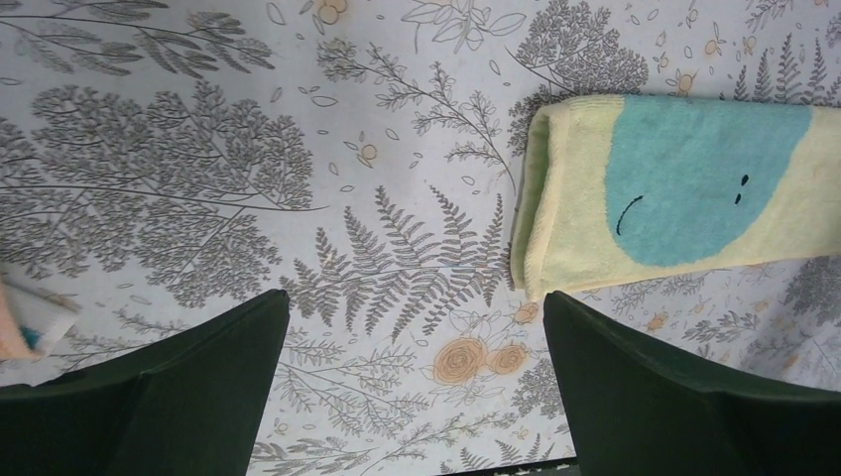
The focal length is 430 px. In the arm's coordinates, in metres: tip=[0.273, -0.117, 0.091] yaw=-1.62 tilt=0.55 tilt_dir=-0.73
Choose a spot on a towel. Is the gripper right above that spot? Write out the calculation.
Towel: pixel (678, 185)
Where the gripper would land: (357, 211)
Offset right in the image ≈ 0.221 m
Offset up in the image ≈ -0.008 m, after correcting for the viewing angle (in raw pixels, the point is above the landing spot)
Image right, in the arm's axes = (cos(yaw), sin(yaw)) = (cos(-1.62), sin(-1.62)) = (-0.049, -0.999)
Image up, in the arm's axes = (-sin(yaw), cos(yaw)) = (0.999, -0.049)
Move = offset right · image right + offset up · image up = 0.221 · (-0.049, -0.999) + (-0.008) · (0.999, -0.049) = (-0.019, -0.220) m
New position = tip + move = (0.273, -0.117) + (-0.019, -0.220) = (0.254, -0.337) m
Length of the move = √((-0.019)² + (-0.220)²) = 0.221 m
Lined up (within 0.02 m)? 0.221 ≥ 0.02, so no
